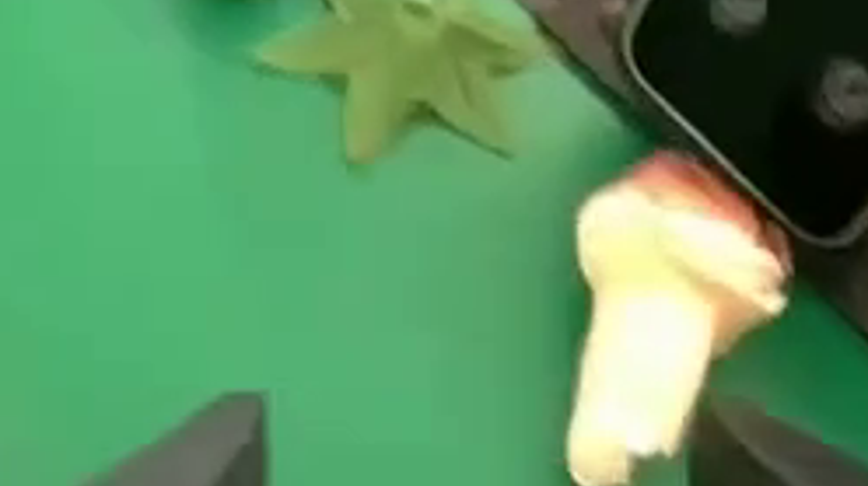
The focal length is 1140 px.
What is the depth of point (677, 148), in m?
0.16
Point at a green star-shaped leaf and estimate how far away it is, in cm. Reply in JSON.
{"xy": [411, 43], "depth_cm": 17.1}
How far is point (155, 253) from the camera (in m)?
0.15
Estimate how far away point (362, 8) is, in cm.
17.5
